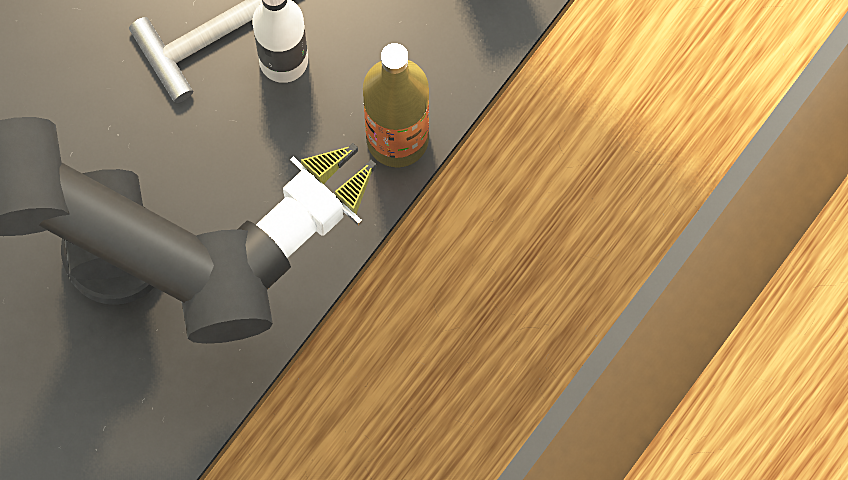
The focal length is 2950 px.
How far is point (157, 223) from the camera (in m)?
3.210
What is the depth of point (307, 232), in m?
3.282
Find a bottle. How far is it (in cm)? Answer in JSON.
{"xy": [396, 108], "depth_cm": 336.3}
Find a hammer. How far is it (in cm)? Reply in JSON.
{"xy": [186, 45], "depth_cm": 357.4}
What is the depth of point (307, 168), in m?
3.313
